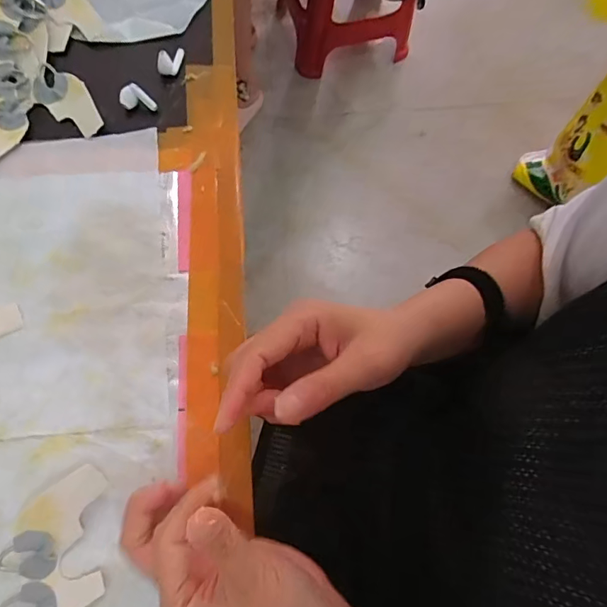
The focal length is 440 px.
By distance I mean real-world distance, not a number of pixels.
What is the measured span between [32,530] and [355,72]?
4.965 ft

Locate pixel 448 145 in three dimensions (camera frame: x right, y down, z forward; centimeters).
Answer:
(41.3, -45.1, 145.9)

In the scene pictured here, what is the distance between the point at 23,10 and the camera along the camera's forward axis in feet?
1.354

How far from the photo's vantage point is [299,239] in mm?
1227

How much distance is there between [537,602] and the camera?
0.213 meters

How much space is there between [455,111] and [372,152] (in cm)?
29.6

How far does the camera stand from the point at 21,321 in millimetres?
313

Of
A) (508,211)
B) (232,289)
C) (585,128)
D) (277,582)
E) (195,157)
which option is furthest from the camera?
(508,211)

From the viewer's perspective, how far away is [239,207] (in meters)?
0.370

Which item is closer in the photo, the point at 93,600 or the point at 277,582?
the point at 277,582

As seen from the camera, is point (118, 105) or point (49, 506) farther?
point (118, 105)

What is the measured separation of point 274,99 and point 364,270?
2.009 feet

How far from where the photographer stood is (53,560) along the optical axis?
249 millimetres

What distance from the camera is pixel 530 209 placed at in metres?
1.298

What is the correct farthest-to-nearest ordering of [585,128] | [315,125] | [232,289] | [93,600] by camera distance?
[315,125] > [585,128] > [232,289] > [93,600]

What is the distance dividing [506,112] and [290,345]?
1561 mm

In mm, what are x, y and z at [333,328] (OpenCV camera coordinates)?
(14, 16, 248)

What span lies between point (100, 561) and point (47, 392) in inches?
4.87

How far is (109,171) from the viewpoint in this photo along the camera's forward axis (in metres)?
0.372

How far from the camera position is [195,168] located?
1.254 feet

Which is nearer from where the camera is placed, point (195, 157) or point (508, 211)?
point (195, 157)

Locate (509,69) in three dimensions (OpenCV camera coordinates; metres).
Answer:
(0.610, -0.695, 1.564)

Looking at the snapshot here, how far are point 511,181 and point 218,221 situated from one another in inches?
46.18
